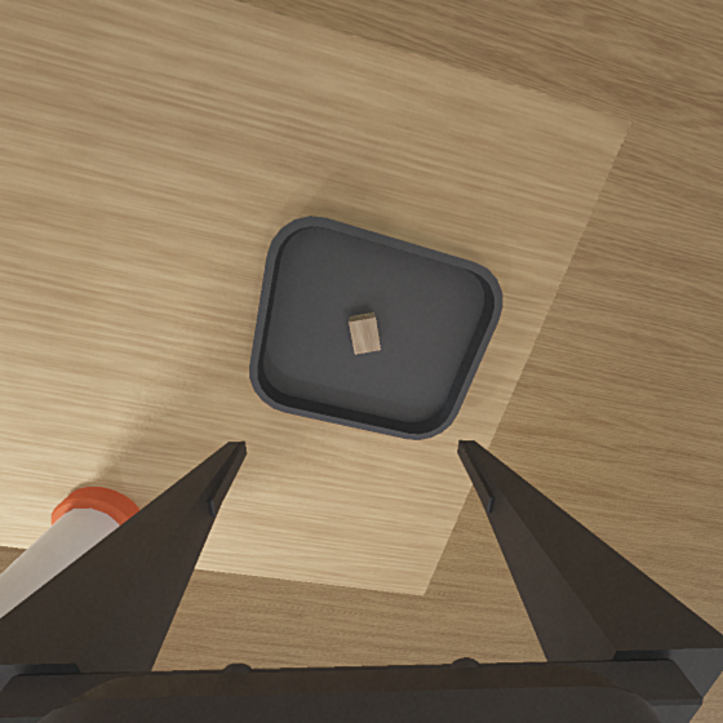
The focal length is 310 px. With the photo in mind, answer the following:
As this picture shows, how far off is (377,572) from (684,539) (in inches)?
70.30

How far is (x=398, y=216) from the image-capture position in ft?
0.864

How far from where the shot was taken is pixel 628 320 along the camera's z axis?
101.0 centimetres

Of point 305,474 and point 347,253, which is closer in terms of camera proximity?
point 347,253

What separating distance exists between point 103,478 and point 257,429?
19.0 cm

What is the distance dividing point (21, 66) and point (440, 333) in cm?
37.5

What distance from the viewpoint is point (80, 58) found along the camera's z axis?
221 millimetres

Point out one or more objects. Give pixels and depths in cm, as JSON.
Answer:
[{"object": "tray", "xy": [412, 319], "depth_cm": 29.3}, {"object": "block", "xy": [364, 333], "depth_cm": 27.5}]

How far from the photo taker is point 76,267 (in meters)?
0.271

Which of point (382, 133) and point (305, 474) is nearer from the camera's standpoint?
point (382, 133)

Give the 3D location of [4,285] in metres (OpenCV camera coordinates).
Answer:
(-0.315, -0.067, 0.275)

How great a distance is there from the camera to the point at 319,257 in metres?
0.271

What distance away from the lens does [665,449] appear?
3.950 ft

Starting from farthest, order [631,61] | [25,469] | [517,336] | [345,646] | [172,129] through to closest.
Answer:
[345,646] > [631,61] > [25,469] > [517,336] > [172,129]

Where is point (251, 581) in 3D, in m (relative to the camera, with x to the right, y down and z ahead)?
(-0.499, 0.995, 1.408)

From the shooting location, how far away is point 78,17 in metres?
0.213

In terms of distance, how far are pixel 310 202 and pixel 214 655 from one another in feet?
7.337

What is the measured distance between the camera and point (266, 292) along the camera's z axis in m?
0.259
